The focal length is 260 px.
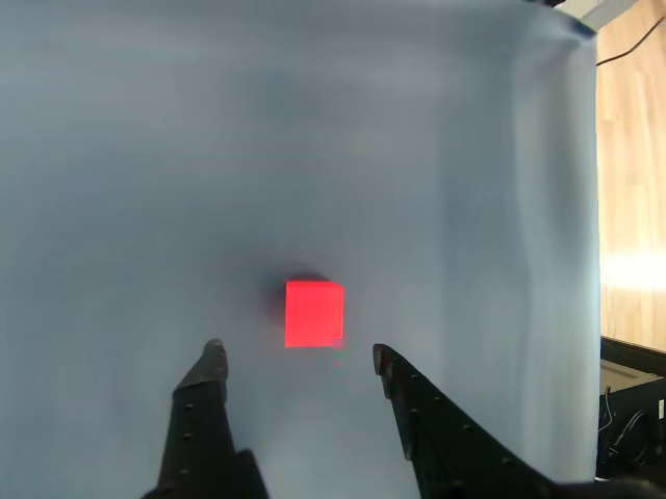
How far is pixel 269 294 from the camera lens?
173mm

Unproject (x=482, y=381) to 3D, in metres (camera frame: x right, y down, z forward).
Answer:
(0.123, 0.103, 0.201)

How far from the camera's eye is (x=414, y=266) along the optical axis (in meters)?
0.195

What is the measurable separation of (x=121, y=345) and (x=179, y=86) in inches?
6.61

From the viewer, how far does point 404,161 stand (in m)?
0.197

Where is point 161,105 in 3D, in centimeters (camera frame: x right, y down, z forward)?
(-10.6, -9.4, 16.5)

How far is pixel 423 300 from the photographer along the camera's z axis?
0.639 ft

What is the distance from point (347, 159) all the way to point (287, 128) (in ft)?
0.156

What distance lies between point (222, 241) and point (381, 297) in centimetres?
11.8

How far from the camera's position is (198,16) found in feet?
0.561

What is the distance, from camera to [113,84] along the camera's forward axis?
6.31 inches

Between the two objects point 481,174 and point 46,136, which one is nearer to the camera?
point 46,136

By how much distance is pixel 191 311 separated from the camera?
6.40 inches

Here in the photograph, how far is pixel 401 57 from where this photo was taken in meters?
0.200

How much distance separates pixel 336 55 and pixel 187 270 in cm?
18.7

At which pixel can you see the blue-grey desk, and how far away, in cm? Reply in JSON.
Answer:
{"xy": [313, 125], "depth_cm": 18.5}
